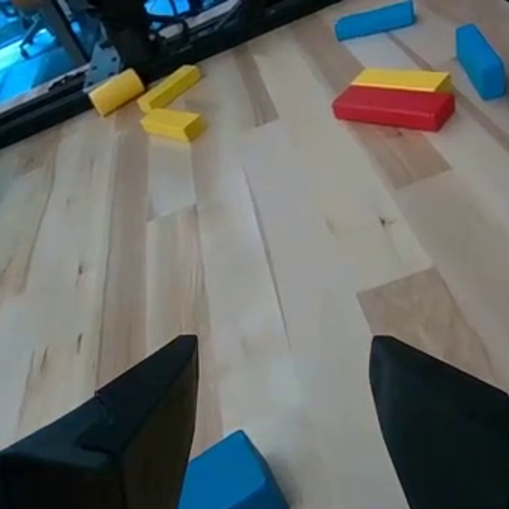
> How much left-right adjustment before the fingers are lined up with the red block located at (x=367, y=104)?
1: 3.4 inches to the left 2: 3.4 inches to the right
2
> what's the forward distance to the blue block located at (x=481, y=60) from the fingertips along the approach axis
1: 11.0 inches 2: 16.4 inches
1
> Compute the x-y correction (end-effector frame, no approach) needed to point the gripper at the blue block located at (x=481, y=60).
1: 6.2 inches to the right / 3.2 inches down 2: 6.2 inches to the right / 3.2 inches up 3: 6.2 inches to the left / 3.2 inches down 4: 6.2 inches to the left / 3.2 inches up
2
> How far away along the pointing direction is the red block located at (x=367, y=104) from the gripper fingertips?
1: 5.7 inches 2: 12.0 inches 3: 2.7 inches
2
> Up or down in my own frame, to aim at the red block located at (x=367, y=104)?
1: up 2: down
1
